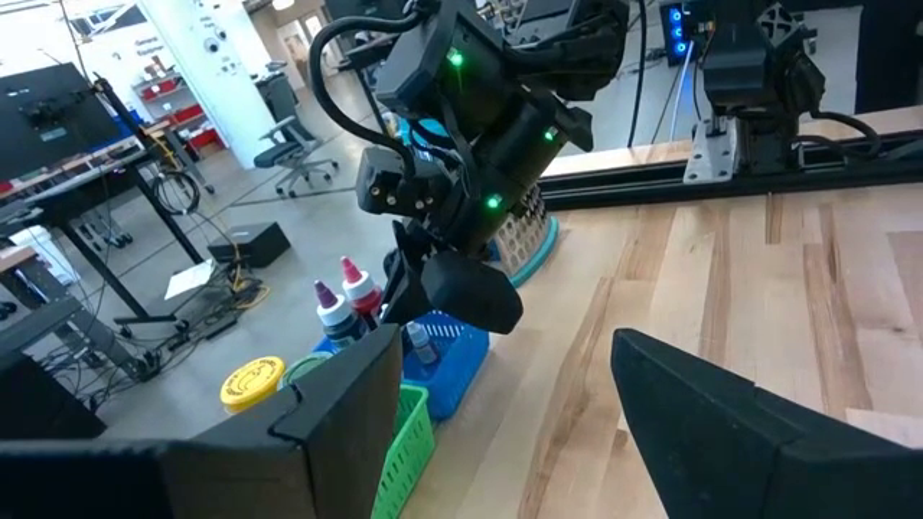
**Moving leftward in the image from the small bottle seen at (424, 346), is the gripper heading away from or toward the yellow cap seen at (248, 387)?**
Toward.

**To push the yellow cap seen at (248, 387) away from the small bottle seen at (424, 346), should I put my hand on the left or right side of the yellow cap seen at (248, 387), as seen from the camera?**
Right.

